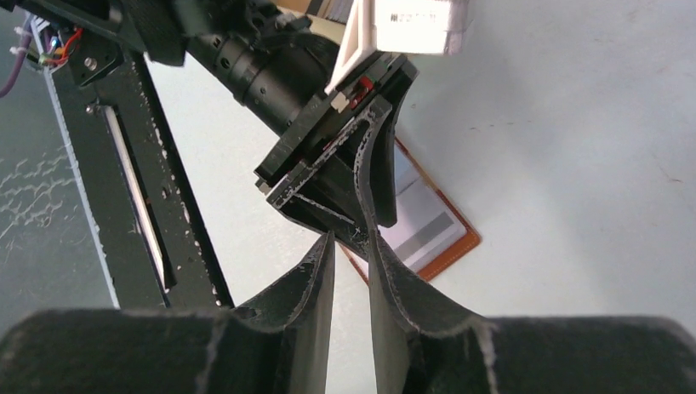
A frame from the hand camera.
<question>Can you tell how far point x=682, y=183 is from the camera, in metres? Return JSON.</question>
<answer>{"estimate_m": 0.273}</answer>
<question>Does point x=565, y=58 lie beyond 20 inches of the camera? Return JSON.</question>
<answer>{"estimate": false}</answer>
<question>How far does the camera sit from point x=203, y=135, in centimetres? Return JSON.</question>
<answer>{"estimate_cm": 40.5}</answer>
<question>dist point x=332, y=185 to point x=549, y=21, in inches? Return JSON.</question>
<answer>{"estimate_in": 9.8}</answer>
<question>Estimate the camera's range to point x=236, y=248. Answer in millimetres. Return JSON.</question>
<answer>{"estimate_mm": 379}</answer>
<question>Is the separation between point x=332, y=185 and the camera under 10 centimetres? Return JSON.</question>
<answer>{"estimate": false}</answer>
